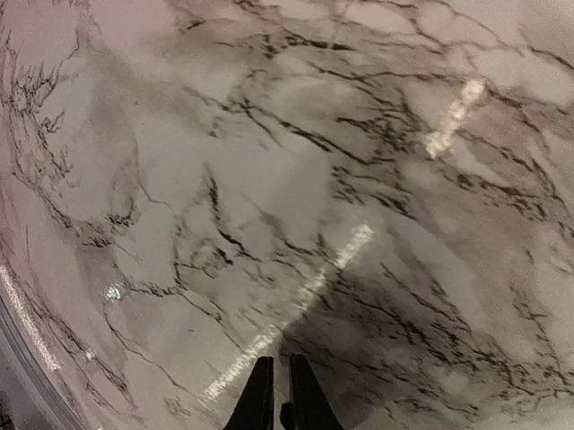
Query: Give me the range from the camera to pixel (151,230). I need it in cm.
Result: 11.3cm.
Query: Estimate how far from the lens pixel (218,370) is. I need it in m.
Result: 0.110m or so.
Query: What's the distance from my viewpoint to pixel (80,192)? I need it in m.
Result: It's roughly 0.130m from the lens.
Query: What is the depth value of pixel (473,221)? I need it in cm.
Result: 7.2cm.
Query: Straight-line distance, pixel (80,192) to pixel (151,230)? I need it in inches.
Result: Close to 2.1in.
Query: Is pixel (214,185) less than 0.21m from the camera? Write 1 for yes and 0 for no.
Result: 1
